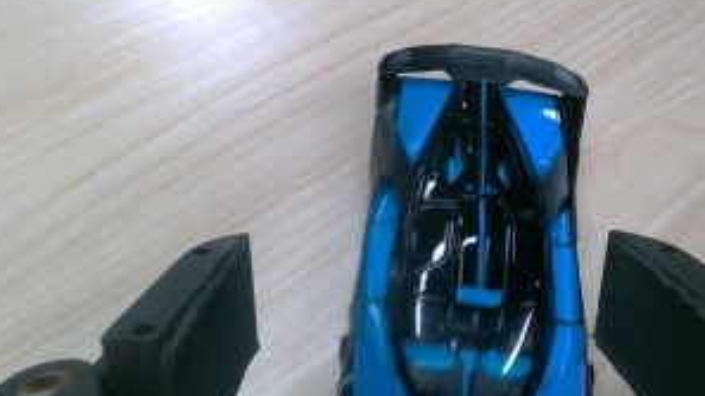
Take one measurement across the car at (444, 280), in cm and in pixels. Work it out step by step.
Real size ≈ 6.2 cm
Endpoints: (357, 280), (578, 280)
Size in pixels = 578 − 357 = 221 px
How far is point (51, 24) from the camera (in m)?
0.21
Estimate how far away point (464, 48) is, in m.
0.17
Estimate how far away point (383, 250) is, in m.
0.15
